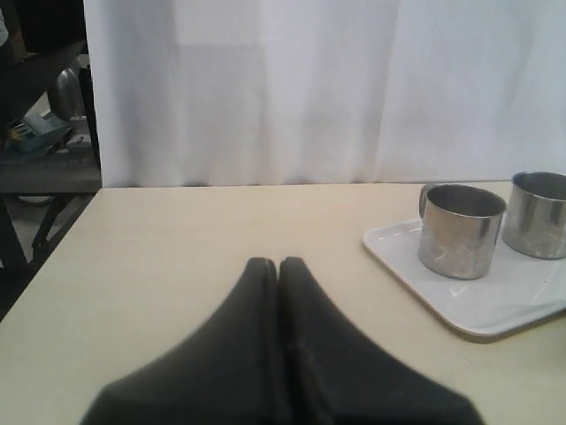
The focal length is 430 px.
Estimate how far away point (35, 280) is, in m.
0.476
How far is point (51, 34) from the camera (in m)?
0.800
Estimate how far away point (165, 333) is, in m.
0.401
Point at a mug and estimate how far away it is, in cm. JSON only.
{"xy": [461, 216], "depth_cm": 43.9}
